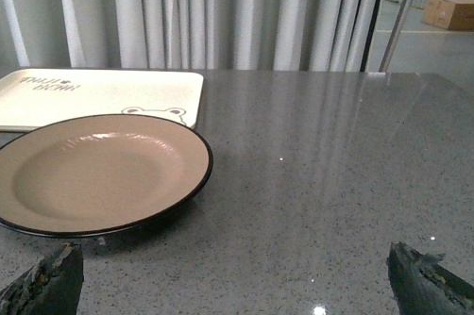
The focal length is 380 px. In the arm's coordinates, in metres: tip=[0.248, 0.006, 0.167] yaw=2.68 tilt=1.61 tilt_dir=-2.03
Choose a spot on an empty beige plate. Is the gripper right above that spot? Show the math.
Empty beige plate: pixel (16, 210)
Where the gripper would land: below the picture
Gap right in the picture ~ -0.162 m
Gap up in the picture ~ 0.183 m
Picture right, in the arm's axes = (cos(yaw), sin(yaw)) = (cos(2.68), sin(2.68)) = (-0.895, 0.445)
Picture up, in the arm's axes = (-sin(yaw), cos(yaw)) = (-0.445, -0.895)
Move = gap right * picture right + gap up * picture up = -0.162 * (-0.895, 0.445) + 0.183 * (-0.445, -0.895) = (0.064, -0.236) m
Goal = tip + move = (0.248, 0.006) + (0.064, -0.236) = (0.312, -0.230) m
Length of the move = sqrt(0.064**2 + (-0.236)**2) = 0.245 m
Lined up (within 0.02 m)? 0.245 >= 0.02, so no
